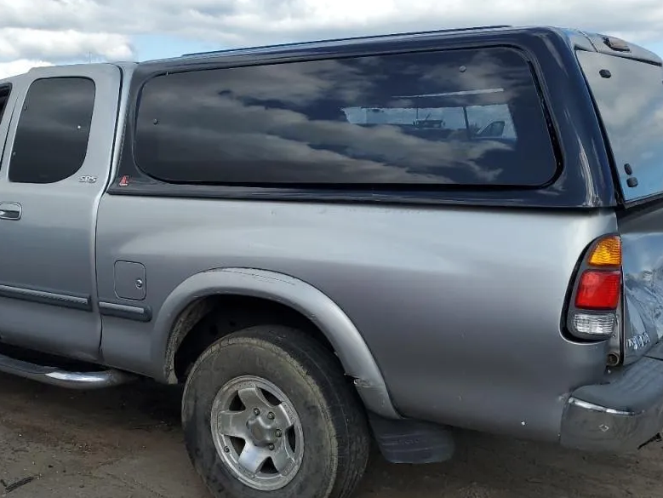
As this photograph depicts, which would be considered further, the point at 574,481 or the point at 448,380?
the point at 574,481

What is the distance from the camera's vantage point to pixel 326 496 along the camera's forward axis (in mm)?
3416

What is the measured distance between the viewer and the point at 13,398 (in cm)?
521

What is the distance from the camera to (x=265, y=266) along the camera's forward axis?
11.3 feet

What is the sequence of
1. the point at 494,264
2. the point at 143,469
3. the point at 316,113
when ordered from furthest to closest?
the point at 143,469
the point at 316,113
the point at 494,264

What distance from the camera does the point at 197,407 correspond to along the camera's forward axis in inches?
148

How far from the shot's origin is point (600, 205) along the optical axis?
2.91 metres

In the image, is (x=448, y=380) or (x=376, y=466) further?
(x=376, y=466)

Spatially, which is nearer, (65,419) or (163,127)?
(163,127)

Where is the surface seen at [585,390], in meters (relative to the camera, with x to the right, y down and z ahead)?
(0.85, 0.48, 2.97)

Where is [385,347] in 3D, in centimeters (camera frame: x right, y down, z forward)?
(20, 37, 323)

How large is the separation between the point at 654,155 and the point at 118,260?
2.30 metres

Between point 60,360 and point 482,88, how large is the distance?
2791mm

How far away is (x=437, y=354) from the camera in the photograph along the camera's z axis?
10.3 ft

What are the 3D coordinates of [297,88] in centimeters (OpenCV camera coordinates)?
(-14, -66, 362)

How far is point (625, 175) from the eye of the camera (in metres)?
3.12

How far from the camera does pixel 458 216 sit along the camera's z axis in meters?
3.08

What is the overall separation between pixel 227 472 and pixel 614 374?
164 cm

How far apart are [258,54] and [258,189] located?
63 cm

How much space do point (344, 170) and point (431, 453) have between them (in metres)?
1.16

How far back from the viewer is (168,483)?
4.04m

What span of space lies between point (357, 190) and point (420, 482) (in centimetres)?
162

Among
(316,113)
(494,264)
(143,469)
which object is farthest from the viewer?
(143,469)
